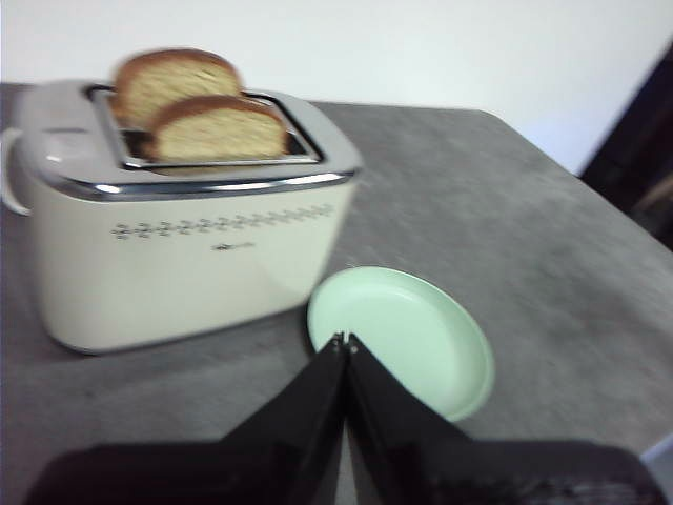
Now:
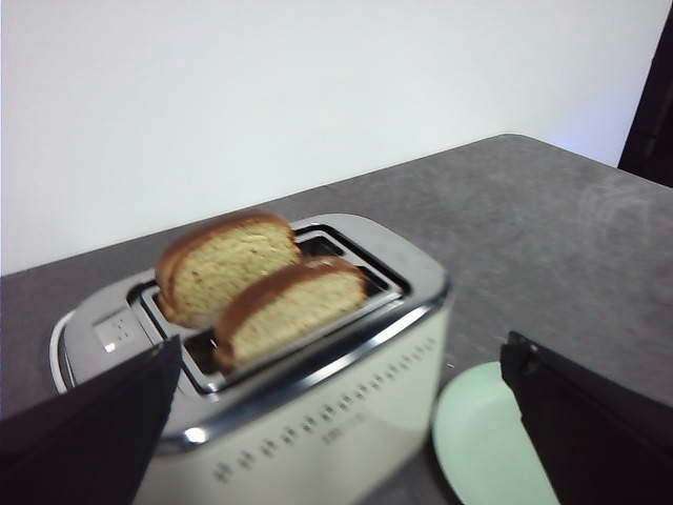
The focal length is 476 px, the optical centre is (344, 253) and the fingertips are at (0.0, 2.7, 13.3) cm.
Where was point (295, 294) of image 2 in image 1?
[222, 117]
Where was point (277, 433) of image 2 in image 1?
[174, 222]
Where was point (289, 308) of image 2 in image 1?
[214, 128]
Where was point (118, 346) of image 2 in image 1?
[66, 118]
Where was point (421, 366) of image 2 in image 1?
[315, 227]
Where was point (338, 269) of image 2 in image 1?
[265, 113]
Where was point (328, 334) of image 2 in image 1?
[242, 165]
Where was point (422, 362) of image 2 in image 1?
[317, 223]
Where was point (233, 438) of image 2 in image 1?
[137, 207]
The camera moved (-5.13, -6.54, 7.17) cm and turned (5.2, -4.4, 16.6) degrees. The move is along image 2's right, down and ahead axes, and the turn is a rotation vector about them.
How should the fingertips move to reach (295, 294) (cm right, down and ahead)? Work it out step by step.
In image 1: (222, 117)
Lens distortion: small
Without the rotation = (222, 117) rotated by (-5.2, 4.4, -16.6) degrees = (235, 198)
Parallax in y = 198 - 294 = -96 px
Pixels from centre = 198 - 253 = -55 px
Depth = (focal length · move down - pixels from centre · move ahead) / parallax = (476 · (-6.54) - (-55) · 7.17) / (-96) = (-3113.04 - (-394.35)) / (-96) = -2718.69 / (-96) = 28.3 cm
Right of the camera = (x - centre x) · depth / focal length = (295 - 344) · 28.3 / 476 = -2.9 cm
Down from the camera = (y - centre y) · depth / focal length = (294 - 253) · 28.3 / 476 = 2.4 cm
From the fingertips = (right, down, depth) - fingertips = (-2.9, 2.4, 28.3) - (0.0, 2.7, 13.3) = (-2.9, -0.3, 15.0) cm
Would closing now pinch that exact spot? no
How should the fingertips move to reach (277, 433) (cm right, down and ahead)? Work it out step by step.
In image 1: (174, 222)
Lens distortion: small
Without the rotation = (174, 222) rotated by (-5.2, 4.4, -16.6) degrees = (218, 308)
Parallax in y = 308 - 433 = -125 px
Pixels from centre = 308 - 253 = 55 px
Depth = (focal length · move down - pixels from centre · move ahead) / parallax = (476 · (-6.54) - 55 · 7.17) / (-125) = (-3113.04 - 394.35) / (-125) = -3507.39 / (-125) = 28.1 cm
Right of the camera = (x - centre x) · depth / focal length = (277 - 344) · 28.1 / 476 = -4.0 cm
Down from the camera = (y - centre y) · depth / focal length = (433 - 253) · 28.1 / 476 = 10.6 cm
From the fingertips = (right, down, depth) - fingertips = (-4.0, 10.6, 28.1) - (0.0, 2.7, 13.3) = (-4.0, 7.9, 14.8) cm
Would closing now pinch that exact spot? no
